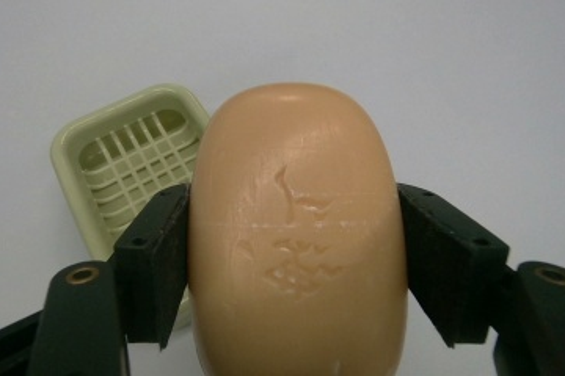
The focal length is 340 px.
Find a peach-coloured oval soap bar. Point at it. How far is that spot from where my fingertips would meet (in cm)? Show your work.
Where the fingertips would meet: at (284, 210), depth ≈ 11.4 cm
Peach-coloured oval soap bar: at (298, 256), depth ≈ 7.3 cm
Ahead = object depth - fingertip depth = 7.3 - 11.4 = -4.1 cm
Right of the fingertips ≈ 0.0 cm
Down from the fingertips ≈ 0.7 cm
Total distance = √(ahead² + right² + down²) = √((-4.1)² + 0.0² + 0.7²) = 4.2 cm
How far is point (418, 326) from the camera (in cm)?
17.5
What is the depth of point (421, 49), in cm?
26.0
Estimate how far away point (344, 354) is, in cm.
7.1
